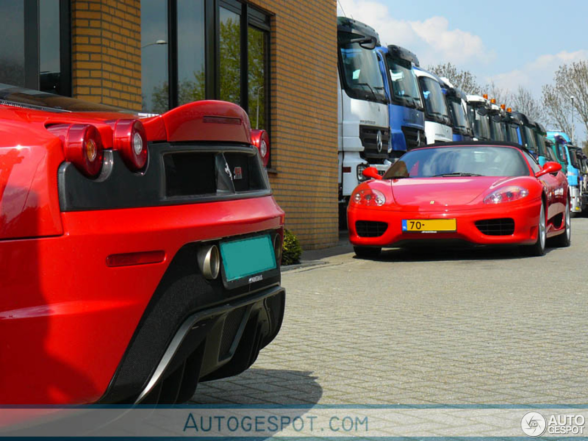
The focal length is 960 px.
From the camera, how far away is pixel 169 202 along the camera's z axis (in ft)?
10.6

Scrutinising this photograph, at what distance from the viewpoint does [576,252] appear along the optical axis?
499 inches

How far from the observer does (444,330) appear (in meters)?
6.15

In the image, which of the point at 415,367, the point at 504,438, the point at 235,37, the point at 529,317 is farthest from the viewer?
the point at 235,37

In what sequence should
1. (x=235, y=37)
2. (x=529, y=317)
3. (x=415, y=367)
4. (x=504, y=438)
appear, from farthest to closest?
(x=235, y=37), (x=529, y=317), (x=415, y=367), (x=504, y=438)

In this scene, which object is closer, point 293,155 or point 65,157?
point 65,157

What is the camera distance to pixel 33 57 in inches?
326

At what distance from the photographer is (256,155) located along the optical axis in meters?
4.14

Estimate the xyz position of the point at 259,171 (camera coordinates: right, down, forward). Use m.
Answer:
(-0.15, -0.21, 4.11)

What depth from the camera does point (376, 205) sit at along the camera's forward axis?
37.6 feet

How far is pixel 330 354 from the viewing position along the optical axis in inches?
211

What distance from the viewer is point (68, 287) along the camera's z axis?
9.36ft

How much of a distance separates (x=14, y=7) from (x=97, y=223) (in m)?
5.72

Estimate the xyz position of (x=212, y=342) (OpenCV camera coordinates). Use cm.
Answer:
(-30, 45, 352)

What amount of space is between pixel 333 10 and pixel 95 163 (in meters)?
13.2

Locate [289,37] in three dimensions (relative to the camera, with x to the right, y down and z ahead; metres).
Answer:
(-0.06, -2.69, 14.03)

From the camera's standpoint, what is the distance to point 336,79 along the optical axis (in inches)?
625

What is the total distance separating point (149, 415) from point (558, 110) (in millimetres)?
77554

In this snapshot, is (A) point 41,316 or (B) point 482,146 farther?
(B) point 482,146

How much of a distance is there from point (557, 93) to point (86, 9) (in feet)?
239

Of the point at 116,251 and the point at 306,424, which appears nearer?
the point at 116,251

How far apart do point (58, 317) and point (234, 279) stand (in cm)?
88

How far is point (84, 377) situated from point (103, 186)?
0.59 meters
